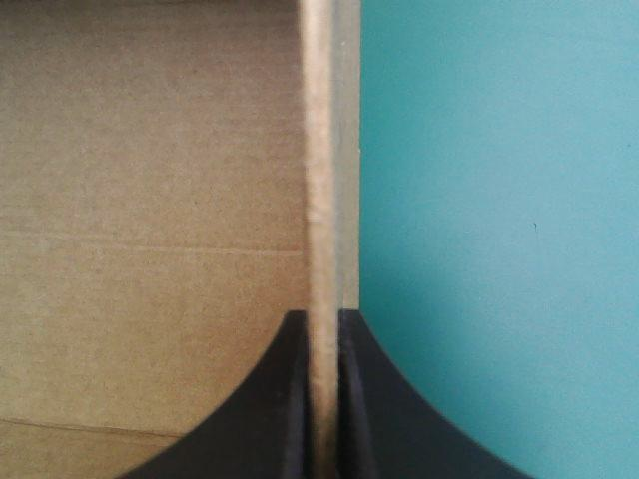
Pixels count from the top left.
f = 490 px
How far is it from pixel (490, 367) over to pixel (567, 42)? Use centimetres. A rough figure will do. 26 centimetres
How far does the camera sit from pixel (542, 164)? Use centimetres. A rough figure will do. 38 centimetres
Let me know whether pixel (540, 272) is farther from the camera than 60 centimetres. no
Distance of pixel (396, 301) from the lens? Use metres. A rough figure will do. 0.38 metres
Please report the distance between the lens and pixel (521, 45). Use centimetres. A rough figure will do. 41 centimetres
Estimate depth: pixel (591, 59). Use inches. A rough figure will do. 15 inches
